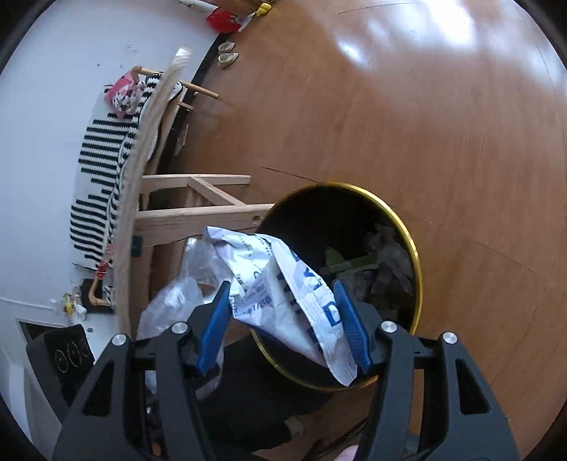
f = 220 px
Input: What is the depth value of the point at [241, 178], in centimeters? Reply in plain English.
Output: The distance between the lens and the point at [241, 178] is 80.5 centimeters.
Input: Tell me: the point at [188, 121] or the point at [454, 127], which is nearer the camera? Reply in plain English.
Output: Looking at the point at [188, 121] and the point at [454, 127], what sits nearer the lens is the point at [454, 127].
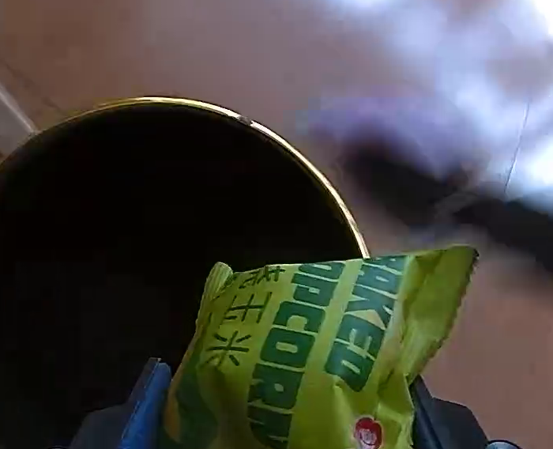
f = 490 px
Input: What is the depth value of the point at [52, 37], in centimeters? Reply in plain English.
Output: The distance between the lens and the point at [52, 37] is 55.7 centimeters.
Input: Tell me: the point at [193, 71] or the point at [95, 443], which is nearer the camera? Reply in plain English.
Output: Looking at the point at [193, 71] and the point at [95, 443], what sits nearer the lens is the point at [95, 443].
